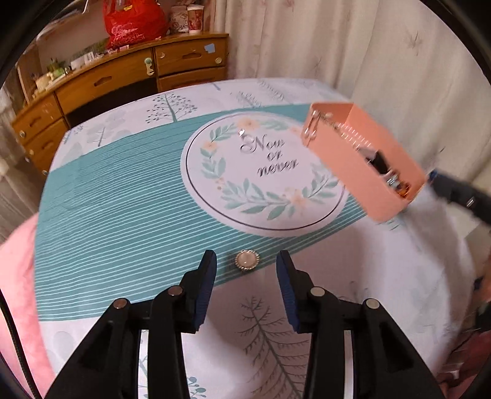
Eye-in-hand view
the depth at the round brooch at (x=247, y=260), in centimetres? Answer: 14.8 cm
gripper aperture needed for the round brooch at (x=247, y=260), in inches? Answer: 0.7 in
